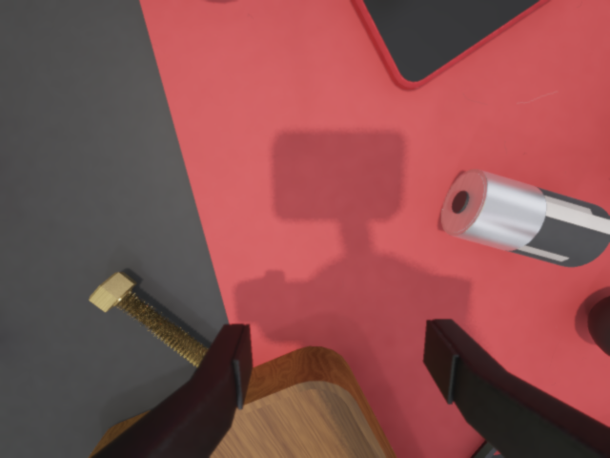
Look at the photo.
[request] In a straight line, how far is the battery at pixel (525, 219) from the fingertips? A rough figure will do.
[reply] 0.10 m.
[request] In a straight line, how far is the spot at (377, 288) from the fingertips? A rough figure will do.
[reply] 0.08 m.
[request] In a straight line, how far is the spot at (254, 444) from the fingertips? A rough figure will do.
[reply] 0.15 m.
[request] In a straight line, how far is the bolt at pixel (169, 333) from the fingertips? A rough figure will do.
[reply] 0.11 m.
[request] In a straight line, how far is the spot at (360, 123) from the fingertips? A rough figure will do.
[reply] 0.10 m.
